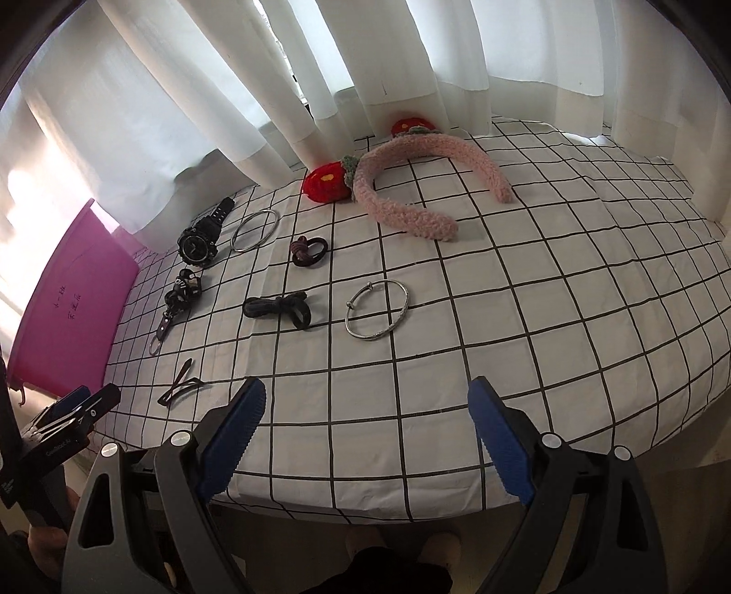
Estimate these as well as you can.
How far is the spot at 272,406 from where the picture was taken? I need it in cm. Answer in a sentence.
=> In this image, the depth of the spot at 272,406 is roughly 19.8 centimeters.
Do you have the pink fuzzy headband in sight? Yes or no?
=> Yes.
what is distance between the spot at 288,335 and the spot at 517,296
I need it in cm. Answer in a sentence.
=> The segment joining the spot at 288,335 and the spot at 517,296 has a length of 18.3 centimeters.
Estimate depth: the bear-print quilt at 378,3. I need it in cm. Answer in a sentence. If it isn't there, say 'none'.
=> none
